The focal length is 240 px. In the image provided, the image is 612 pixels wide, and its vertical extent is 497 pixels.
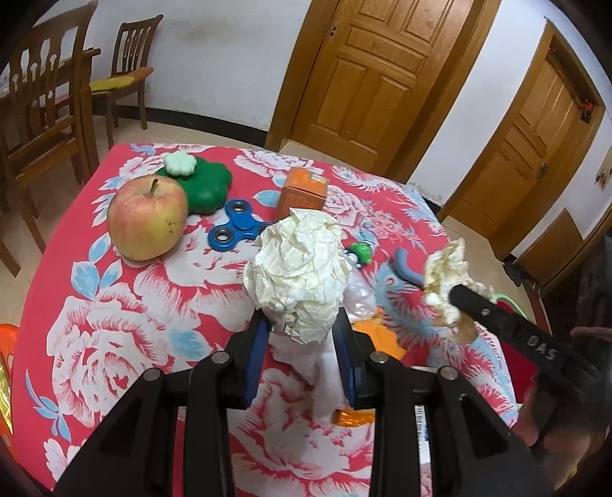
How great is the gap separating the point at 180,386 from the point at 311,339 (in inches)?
2.56

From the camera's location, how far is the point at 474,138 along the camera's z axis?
1069 mm

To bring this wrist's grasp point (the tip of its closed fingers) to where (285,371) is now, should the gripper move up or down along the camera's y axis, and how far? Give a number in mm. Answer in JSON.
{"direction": "down", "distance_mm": 52}

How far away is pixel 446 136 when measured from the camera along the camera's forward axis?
112.8cm

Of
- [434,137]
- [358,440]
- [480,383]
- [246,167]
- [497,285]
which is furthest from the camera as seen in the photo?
[497,285]

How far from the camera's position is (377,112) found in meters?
1.346

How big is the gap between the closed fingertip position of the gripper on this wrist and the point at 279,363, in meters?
0.058

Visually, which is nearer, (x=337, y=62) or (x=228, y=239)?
(x=228, y=239)

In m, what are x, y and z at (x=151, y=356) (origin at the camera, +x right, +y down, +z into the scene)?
(-0.109, 0.075, 0.131)

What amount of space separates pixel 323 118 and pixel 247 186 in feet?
4.974

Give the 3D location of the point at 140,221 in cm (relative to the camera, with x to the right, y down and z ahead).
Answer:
(-11.5, -2.2, 13.7)

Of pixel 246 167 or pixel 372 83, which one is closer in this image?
pixel 246 167

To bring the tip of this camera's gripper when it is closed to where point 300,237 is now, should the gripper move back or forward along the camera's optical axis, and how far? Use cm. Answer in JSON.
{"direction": "back", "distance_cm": 2.9}

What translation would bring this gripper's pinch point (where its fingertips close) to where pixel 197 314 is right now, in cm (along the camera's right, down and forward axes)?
(-8.1, 1.3, 3.4)

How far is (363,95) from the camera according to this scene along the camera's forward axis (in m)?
1.291

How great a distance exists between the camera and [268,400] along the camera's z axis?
0.140m

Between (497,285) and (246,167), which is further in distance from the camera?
(497,285)

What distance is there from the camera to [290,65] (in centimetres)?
102.7

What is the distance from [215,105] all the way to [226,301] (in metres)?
1.616

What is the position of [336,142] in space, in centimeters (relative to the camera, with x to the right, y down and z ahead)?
(24.5, -81.8, 158.7)

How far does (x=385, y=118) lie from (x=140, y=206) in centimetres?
165.7

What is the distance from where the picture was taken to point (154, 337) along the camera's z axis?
14.1 centimetres

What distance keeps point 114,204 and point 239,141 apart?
60.88 inches

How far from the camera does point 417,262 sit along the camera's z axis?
281 mm

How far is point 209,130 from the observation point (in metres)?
1.425

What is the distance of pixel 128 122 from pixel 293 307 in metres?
2.213

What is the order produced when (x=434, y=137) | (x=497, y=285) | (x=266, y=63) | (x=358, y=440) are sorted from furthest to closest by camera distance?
(x=497, y=285), (x=434, y=137), (x=266, y=63), (x=358, y=440)
